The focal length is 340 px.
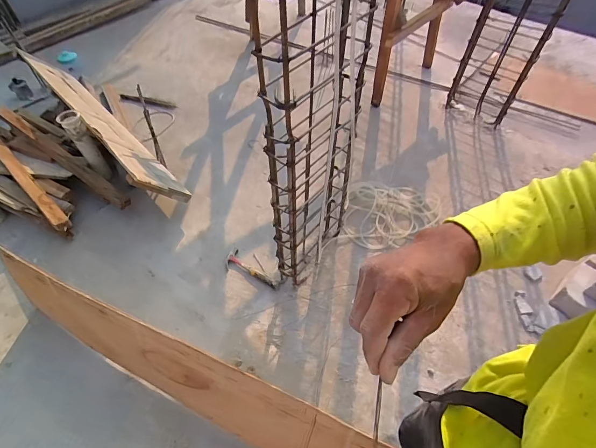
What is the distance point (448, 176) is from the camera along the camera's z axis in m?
1.737

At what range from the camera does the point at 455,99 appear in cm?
199.6

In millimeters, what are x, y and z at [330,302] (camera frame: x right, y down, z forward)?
(133, 322, 1384)

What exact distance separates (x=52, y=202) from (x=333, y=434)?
1.492m

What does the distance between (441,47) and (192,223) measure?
6.668 ft

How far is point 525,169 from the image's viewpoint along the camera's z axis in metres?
1.714

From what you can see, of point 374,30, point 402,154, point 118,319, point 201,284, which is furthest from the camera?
point 374,30

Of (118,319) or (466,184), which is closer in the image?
(118,319)

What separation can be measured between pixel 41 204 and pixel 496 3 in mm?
2296

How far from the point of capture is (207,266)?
150.2cm

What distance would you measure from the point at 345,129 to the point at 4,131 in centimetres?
223.2

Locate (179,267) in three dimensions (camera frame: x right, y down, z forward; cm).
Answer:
(-52.2, 19.1, 149.6)

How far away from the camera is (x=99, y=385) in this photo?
47.35 inches

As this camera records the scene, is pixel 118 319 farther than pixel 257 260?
No

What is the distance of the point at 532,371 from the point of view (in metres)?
0.348

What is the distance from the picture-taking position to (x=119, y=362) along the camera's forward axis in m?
1.227

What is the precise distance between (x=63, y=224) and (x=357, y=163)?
1432 mm

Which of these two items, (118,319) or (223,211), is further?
(223,211)

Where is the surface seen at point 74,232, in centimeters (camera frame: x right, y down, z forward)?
(-107.3, 4.3, 162.5)

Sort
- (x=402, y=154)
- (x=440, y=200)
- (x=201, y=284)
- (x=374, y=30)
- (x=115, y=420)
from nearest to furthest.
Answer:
(x=115, y=420) → (x=201, y=284) → (x=440, y=200) → (x=402, y=154) → (x=374, y=30)

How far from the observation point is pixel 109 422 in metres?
1.143

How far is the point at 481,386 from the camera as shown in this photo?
44.4 centimetres

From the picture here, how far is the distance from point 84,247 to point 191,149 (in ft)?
2.424
